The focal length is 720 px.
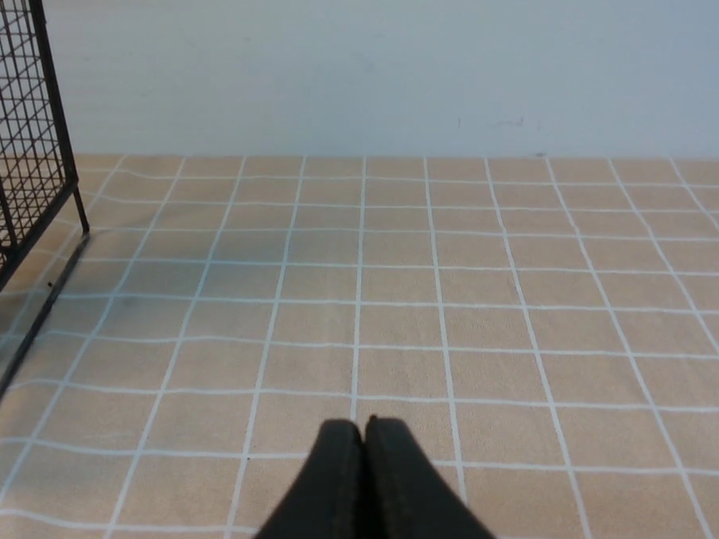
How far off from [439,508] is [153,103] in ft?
1.737

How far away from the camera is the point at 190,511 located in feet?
0.982

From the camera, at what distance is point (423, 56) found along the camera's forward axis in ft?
1.769

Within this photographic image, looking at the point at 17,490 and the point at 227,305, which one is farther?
the point at 227,305

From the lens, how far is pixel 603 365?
0.384m

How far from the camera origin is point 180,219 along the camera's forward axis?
19.86 inches

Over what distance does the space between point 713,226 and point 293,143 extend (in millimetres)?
314

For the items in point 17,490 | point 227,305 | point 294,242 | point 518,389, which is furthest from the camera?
point 294,242

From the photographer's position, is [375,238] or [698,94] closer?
[375,238]

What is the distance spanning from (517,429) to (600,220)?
221mm

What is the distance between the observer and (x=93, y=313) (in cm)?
41.2

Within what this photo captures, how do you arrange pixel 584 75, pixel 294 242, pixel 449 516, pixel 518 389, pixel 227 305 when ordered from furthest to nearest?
1. pixel 584 75
2. pixel 294 242
3. pixel 227 305
4. pixel 518 389
5. pixel 449 516

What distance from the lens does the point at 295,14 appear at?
1.712 ft

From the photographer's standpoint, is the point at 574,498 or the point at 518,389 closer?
the point at 574,498

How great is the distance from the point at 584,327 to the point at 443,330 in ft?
0.260

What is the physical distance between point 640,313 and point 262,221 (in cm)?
25.2

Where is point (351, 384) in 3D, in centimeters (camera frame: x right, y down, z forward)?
(-0.4, 5.9, 36.7)

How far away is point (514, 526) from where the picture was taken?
0.975 ft

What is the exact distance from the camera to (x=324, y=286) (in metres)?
0.439

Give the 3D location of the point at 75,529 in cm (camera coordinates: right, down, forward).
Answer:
(-11.6, 10.6, 29.0)

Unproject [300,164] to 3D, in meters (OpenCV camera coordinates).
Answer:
(-0.048, -0.084, 0.579)

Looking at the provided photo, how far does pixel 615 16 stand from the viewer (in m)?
0.522

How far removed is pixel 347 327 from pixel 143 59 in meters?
0.280
